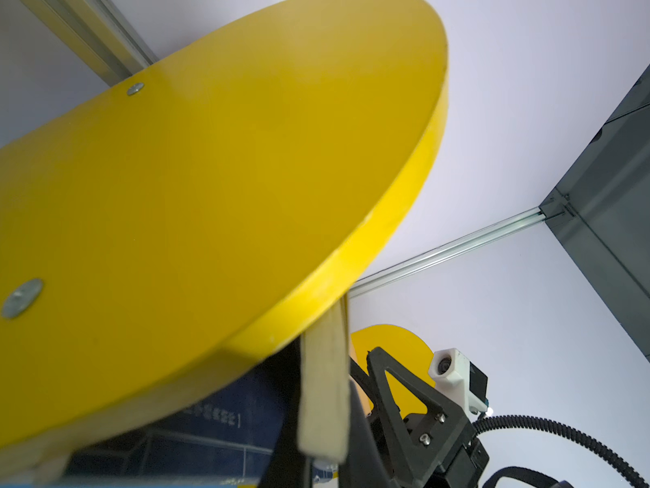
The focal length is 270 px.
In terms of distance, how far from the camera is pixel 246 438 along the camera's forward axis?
11.4cm

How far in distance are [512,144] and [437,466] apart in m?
0.439

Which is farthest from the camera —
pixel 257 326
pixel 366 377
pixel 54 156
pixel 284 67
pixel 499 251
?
pixel 499 251

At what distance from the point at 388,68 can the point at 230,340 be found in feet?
0.242

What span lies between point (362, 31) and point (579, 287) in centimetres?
78.5

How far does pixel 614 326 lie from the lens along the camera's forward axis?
1.886 ft

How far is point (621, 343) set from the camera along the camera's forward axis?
56.1cm

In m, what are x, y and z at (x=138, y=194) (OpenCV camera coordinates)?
(-0.056, -0.014, 0.083)

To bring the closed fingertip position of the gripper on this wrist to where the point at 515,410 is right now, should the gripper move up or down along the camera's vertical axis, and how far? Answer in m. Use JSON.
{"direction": "down", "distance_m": 0.274}

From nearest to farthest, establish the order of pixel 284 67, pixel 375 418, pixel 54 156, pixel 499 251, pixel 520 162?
pixel 284 67 < pixel 54 156 < pixel 375 418 < pixel 520 162 < pixel 499 251

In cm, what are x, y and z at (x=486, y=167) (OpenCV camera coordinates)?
(27.8, -12.3, 46.8)

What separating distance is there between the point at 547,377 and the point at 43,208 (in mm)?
792

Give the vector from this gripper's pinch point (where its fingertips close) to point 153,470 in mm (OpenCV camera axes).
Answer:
(-46, 7, -20)

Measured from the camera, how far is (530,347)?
603mm

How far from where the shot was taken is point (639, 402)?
20.62 inches

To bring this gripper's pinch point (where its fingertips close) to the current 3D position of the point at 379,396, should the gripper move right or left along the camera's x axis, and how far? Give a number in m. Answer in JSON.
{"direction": "right", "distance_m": 0.041}

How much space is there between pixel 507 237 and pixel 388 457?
0.671 meters

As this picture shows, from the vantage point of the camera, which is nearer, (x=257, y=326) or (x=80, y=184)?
(x=257, y=326)

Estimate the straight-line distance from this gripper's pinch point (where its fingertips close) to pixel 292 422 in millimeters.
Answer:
25

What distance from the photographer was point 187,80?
12.9 cm

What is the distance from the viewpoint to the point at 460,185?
1.615 feet

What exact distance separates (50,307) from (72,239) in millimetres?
22

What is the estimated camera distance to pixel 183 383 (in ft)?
0.157

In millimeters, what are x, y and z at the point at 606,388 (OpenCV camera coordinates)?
(560, 269, 543)

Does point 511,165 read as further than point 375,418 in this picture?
Yes

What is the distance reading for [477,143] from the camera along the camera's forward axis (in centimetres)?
40.8

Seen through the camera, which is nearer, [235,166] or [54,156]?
[235,166]
